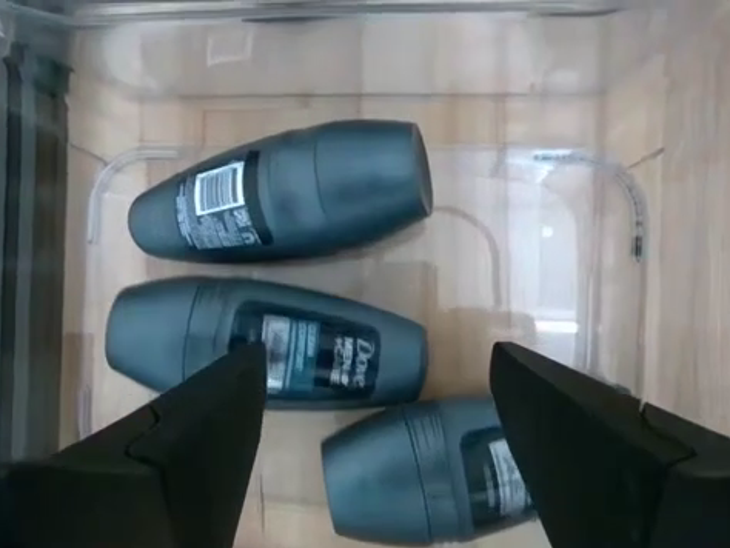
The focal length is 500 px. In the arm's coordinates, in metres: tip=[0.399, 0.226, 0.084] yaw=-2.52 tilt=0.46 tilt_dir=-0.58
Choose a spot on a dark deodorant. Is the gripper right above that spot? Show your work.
Dark deodorant: at (348, 356)
Spot straight below the gripper: (399, 351)
Error right in the image: about -0.017 m
Error up in the image: about -0.001 m
Image right, in the arm's axes = (cos(yaw), sin(yaw)) = (cos(-2.52), sin(-2.52)) = (-0.813, -0.582)
Image up, in the arm's axes = (-sin(yaw), cos(yaw)) = (0.582, -0.813)
Move = error right * image right + error up * image up = -0.017 * (-0.813, -0.582) + (-0.001) * (0.582, -0.813) = (0.013, 0.011) m
Target = tip + move = (0.399, 0.226) + (0.013, 0.011) = (0.412, 0.237) m
Length of the move = sqrt(0.013^2 + 0.011^2) = 0.017 m
Lined up (within 0.02 m)? 0.017 < 0.02, so yes
